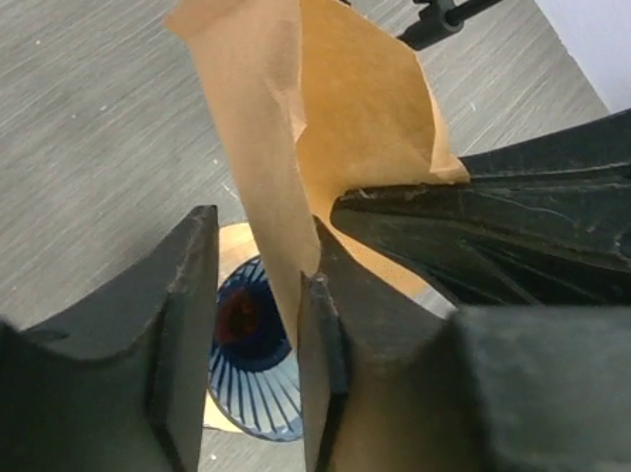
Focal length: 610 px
In a straight line, how far is the brown paper coffee filter at column 327, row 119 from the fingertips? (Unit: centimetres)
3cm.
